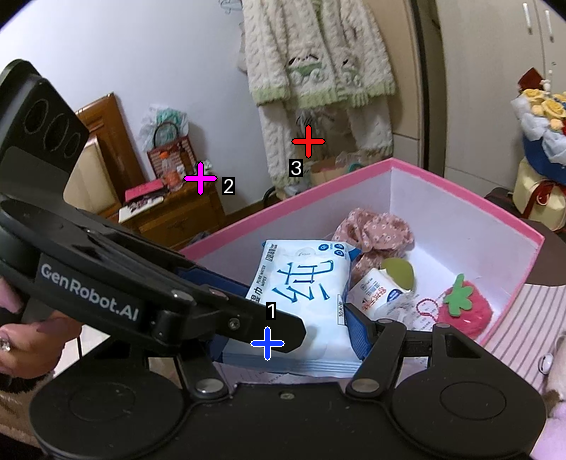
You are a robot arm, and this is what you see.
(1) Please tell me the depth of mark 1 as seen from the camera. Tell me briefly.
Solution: Mark 1 sits about 107 mm away.
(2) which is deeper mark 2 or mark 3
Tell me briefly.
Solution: It would be mark 3.
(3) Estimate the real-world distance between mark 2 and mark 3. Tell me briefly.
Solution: That's roughly 659 mm.
